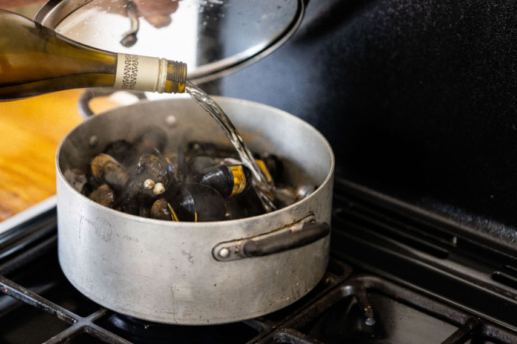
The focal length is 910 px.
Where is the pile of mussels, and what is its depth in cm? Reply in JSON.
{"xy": [179, 181], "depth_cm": 91.6}
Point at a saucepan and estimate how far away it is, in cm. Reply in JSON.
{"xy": [196, 248], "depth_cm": 75.6}
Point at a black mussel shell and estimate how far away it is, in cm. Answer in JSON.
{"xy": [197, 203], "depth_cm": 82.3}
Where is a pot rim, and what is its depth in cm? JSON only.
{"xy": [213, 222], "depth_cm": 75.3}
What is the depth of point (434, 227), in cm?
93.5
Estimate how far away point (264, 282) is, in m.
0.792
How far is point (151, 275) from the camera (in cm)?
77.5
